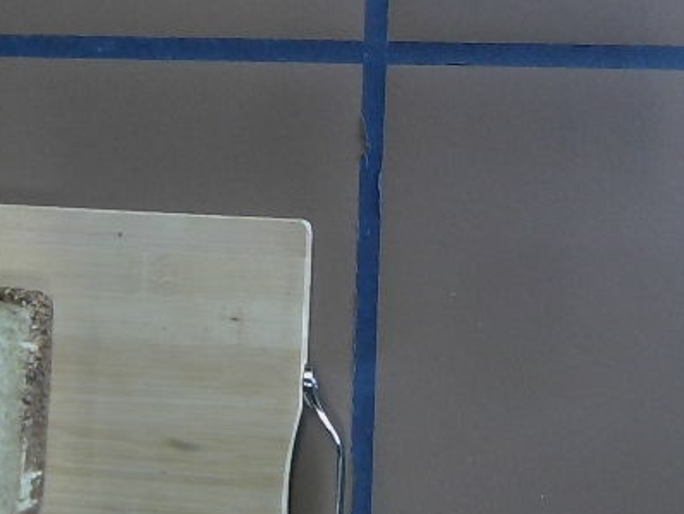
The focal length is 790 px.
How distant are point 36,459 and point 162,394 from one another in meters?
0.062

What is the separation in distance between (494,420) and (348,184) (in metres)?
0.123

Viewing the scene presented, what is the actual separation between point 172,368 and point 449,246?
0.434 ft

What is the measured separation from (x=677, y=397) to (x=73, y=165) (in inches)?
11.39

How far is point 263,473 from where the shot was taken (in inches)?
13.75

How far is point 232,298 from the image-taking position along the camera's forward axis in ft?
1.140

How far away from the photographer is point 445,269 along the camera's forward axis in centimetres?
35.3

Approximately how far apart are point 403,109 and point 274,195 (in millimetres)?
69

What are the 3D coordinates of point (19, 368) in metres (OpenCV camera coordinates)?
(-0.139, 0.048, 0.352)

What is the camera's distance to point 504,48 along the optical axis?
0.347 metres

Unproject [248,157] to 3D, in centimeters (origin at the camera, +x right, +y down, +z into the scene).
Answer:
(-4.2, -4.5, 35.8)

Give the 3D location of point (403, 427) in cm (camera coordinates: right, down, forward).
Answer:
(2.7, 7.6, 35.6)

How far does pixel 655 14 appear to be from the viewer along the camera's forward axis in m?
0.341

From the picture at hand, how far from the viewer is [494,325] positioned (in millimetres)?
352

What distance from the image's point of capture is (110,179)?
0.363 m

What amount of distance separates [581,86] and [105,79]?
0.700ft

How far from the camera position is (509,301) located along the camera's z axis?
35.1cm

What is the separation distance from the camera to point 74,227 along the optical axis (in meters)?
0.353
